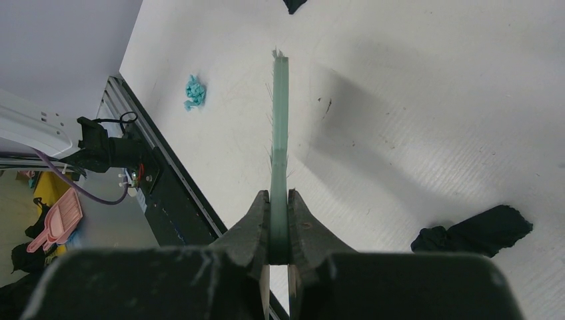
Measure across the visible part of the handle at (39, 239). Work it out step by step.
Physical size ≈ 8.1 cm
Endpoints: (28, 251), (47, 232)
Apparent size = √((47 - 28)² + (251 - 232)²) = 27 px
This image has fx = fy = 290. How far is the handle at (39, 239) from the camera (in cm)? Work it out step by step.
Depth = focal length · physical size / apparent size = 290 · 8.1 / 27 = 87.0 cm
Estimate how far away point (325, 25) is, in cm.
34.5
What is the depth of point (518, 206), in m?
0.22
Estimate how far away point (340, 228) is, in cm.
31.3
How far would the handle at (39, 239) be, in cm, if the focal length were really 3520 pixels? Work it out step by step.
Depth = focal length · physical size / apparent size = 3520 · 8.1 / 27 = 1056.0 cm
